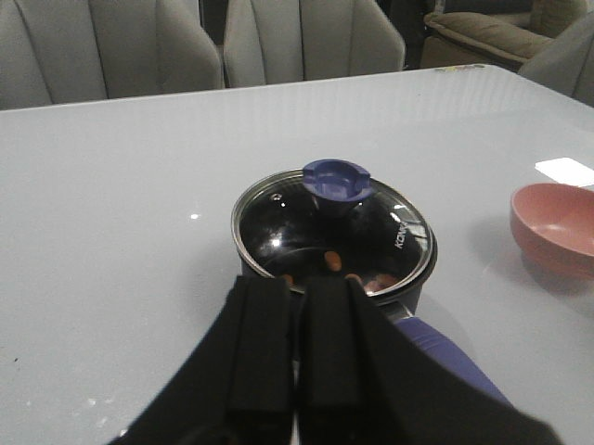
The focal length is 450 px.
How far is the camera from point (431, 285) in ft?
1.53

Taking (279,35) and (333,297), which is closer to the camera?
(333,297)

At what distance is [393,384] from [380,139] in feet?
2.27

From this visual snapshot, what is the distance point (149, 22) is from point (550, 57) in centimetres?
90.6

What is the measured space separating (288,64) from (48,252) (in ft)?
2.85

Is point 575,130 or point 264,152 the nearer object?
point 264,152

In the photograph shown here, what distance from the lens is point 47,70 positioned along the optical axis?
0.99 metres

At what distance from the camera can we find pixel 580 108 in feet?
2.93

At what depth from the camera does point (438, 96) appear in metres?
0.91

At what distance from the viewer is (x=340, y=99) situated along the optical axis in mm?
874

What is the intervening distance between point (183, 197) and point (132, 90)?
627 mm

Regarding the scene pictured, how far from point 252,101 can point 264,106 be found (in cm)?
2.8

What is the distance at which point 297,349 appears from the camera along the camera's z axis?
0.312 feet

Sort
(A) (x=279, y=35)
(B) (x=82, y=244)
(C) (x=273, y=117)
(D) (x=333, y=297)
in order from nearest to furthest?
(D) (x=333, y=297), (B) (x=82, y=244), (C) (x=273, y=117), (A) (x=279, y=35)

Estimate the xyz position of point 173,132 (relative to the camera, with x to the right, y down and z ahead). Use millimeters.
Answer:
(-200, -112, 732)

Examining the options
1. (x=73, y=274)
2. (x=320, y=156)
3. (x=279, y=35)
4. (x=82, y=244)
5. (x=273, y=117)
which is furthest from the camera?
(x=279, y=35)

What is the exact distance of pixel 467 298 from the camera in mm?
454

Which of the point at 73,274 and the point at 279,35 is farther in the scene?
the point at 279,35

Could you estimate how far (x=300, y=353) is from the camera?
0.308 feet

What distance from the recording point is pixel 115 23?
103.6cm

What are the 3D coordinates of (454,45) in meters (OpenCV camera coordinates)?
(0.618, -0.617, 1.811)

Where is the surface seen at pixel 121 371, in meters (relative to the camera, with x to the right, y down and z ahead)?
(-0.143, 0.137, 0.371)

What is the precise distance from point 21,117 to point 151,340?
54.5 cm
